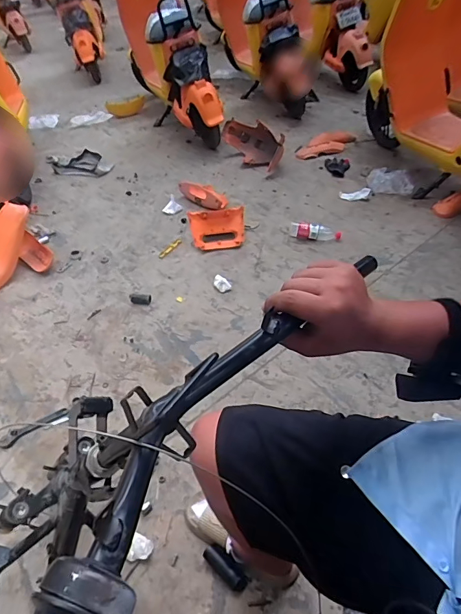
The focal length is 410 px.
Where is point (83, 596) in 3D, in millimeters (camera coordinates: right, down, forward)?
(-77, 152, 217)

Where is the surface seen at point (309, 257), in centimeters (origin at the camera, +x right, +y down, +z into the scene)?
(33.5, -20.9, 174.0)

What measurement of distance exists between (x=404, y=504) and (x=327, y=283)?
0.914ft

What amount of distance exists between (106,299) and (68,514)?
1.034 metres

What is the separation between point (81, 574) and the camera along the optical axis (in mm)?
224

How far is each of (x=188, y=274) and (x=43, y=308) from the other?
1.865 ft

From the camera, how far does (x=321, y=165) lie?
235.2cm

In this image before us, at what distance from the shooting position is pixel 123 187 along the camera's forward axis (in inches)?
87.73

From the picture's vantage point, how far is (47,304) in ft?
5.212

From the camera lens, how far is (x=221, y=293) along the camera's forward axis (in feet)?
5.146

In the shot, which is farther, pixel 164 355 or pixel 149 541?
pixel 164 355

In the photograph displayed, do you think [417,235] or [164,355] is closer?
[164,355]

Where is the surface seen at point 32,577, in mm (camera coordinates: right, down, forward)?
(-446, 609, 930)

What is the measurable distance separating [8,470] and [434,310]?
3.736 ft

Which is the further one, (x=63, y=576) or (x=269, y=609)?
(x=269, y=609)

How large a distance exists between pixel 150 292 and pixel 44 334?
0.404m

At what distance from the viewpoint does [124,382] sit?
1290 millimetres

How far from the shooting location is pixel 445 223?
1836 millimetres

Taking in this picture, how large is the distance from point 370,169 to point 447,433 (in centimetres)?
198.8

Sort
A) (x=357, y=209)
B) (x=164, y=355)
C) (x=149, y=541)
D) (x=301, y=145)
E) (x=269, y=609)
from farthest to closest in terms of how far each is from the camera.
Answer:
1. (x=301, y=145)
2. (x=357, y=209)
3. (x=164, y=355)
4. (x=149, y=541)
5. (x=269, y=609)

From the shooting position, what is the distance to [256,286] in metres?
1.573

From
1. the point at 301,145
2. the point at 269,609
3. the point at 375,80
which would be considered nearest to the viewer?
the point at 269,609

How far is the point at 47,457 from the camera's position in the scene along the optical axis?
112.5 cm
